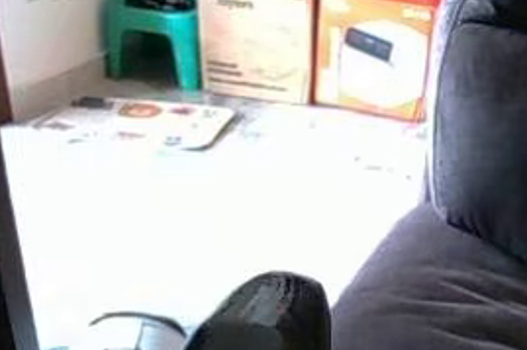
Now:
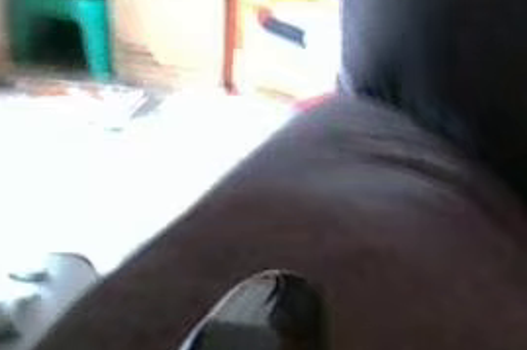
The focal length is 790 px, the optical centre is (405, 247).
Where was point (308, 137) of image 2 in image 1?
[401, 300]
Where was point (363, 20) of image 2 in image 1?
[457, 150]
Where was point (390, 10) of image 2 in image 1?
[486, 144]
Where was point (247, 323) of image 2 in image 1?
on the gripper
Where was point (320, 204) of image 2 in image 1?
out of view
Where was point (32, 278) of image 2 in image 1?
out of view
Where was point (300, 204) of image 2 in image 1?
out of view
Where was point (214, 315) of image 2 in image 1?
on the gripper
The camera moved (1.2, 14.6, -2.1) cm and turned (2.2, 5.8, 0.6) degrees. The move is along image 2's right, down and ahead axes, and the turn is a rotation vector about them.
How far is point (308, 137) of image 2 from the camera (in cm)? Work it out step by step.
Match in image 1: (401, 300)
Lens distortion: small
Corrected for the turn = (401, 300) rotated by (-2.2, -5.8, -0.6) degrees = (321, 331)
Shift in y = 331 − 137 = 194 px
Pixels from centre = 331 − 247 = 84 px
Depth = (focal length × move down − pixels from centre × move ahead) ÷ shift = (790 × 14.6 − 84 × (-2.1)) ÷ 194 = (11534 − (-176.4)) ÷ 194 = 11710.4 ÷ 194 = 60.4 cm
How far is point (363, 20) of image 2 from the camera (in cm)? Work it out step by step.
Match in image 1: (457, 150)
Lens distortion: small
Corrected for the turn = (457, 150) rotated by (-2.2, -5.8, -0.6) degrees = (376, 181)
Shift in y = 181 − 20 = 161 px
Pixels from centre = 181 − 247 = -66 px
Depth = (focal length × move down − pixels from centre × move ahead) ÷ shift = (790 × 14.6 − (-66) × (-2.1)) ÷ 161 = (11534 − 138.6) ÷ 161 = 11395.4 ÷ 161 = 70.8 cm
